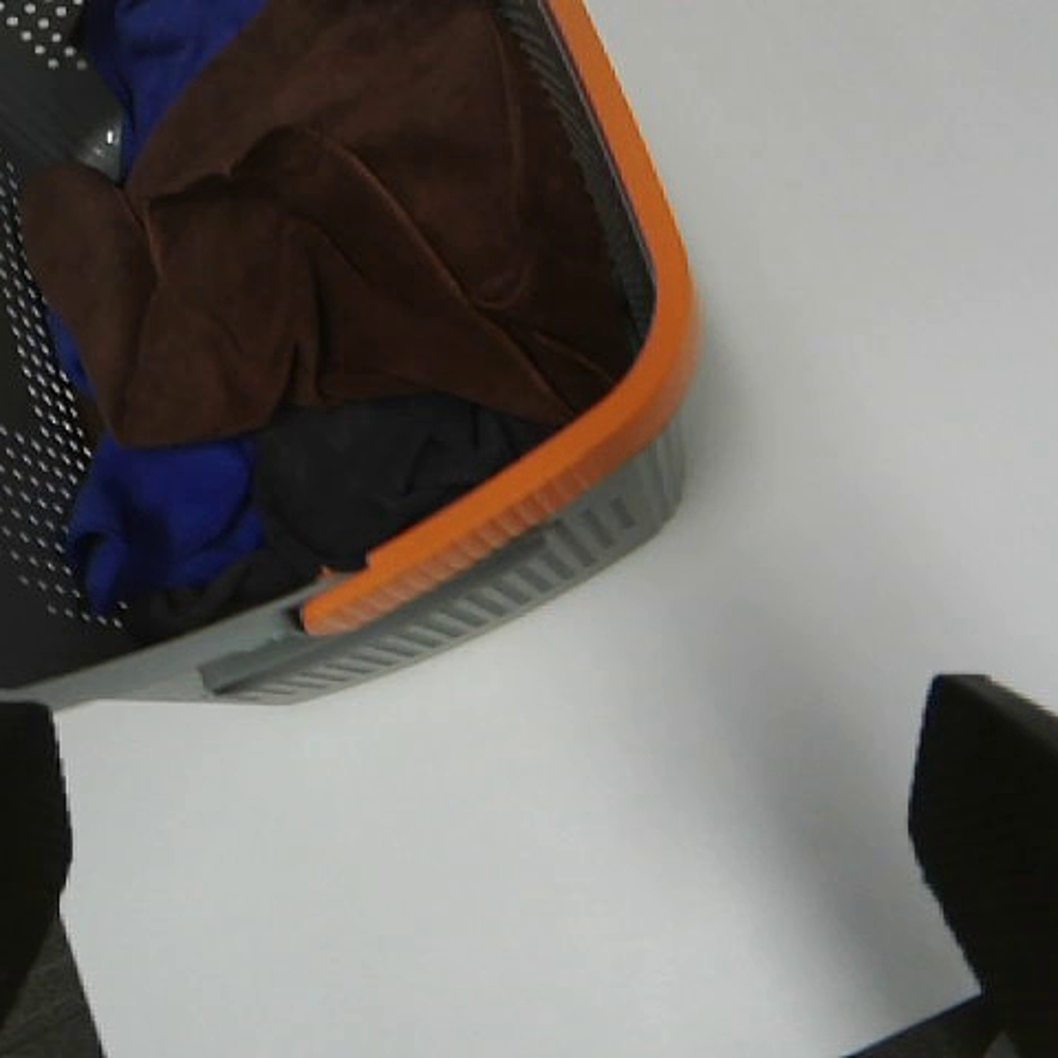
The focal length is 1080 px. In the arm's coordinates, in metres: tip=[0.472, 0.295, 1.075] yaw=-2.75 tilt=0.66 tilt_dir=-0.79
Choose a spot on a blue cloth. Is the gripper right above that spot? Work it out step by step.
Blue cloth: pixel (157, 519)
Spot straight below the gripper: (700, 755)
Offset right in the image ≈ -0.212 m
Offset up in the image ≈ 0.092 m
Image right, in the arm's axes = (cos(yaw), sin(yaw)) = (cos(-2.75), sin(-2.75)) = (-0.924, -0.382)
Image up, in the arm's axes = (-sin(yaw), cos(yaw)) = (0.382, -0.924)
Move = offset right × image right + offset up × image up = -0.212 × (-0.924, -0.382) + 0.092 × (0.382, -0.924) = (0.231, -0.004) m
Target = tip + move = (0.472, 0.295) + (0.231, -0.004) = (0.703, 0.291) m
Distance to move = √(0.231² + (-0.004)²) = 0.231 m
Lined up (within 0.02 m)? 0.231 ≥ 0.02, so no
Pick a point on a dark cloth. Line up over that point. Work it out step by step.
Dark cloth: pixel (386, 472)
Spot straight below the gripper: (700, 755)
Offset right in the image ≈ -0.114 m
Offset up in the image ≈ 0.107 m
Image right, in the arm's axes = (cos(yaw), sin(yaw)) = (cos(-2.75), sin(-2.75)) = (-0.924, -0.382)
Image up, in the arm's axes = (-sin(yaw), cos(yaw)) = (0.382, -0.924)
Move = offset right × image right + offset up × image up = -0.114 × (-0.924, -0.382) + 0.107 × (0.382, -0.924) = (0.146, -0.055) m
Target = tip + move = (0.472, 0.295) + (0.146, -0.055) = (0.618, 0.240) m
Distance to move = √(0.146² + (-0.055)²) = 0.156 m
Already lined up (within 0.02 m)? 0.156 ≥ 0.02, so no
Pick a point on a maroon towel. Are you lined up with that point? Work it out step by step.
Maroon towel: pixel (333, 210)
Spot straight below the gripper: (700, 755)
Offset right in the image ≈ -0.139 m
Offset up in the image ≈ 0.223 m
Image right, in the arm's axes = (cos(yaw), sin(yaw)) = (cos(-2.75), sin(-2.75)) = (-0.924, -0.382)
Image up, in the arm's axes = (-sin(yaw), cos(yaw)) = (0.382, -0.924)
Move = offset right × image right + offset up × image up = -0.139 × (-0.924, -0.382) + 0.223 × (0.382, -0.924) = (0.214, -0.153) m
Target = tip + move = (0.472, 0.295) + (0.214, -0.153) = (0.686, 0.142) m
Distance to move = √(0.214² + (-0.153)²) = 0.263 m
Lined up (within 0.02 m)? 0.263 ≥ 0.02, so no
